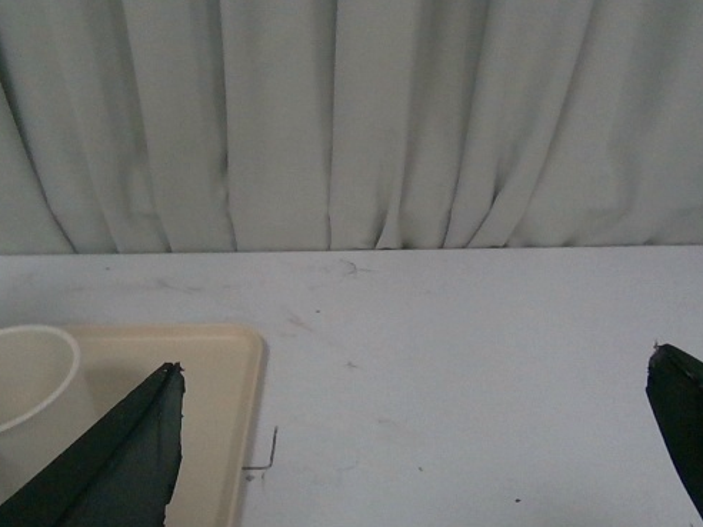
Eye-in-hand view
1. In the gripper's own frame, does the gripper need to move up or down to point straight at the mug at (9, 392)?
down
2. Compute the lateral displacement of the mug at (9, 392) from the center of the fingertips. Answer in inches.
left by 9.0 in
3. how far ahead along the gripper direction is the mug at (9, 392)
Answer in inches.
7.6 in
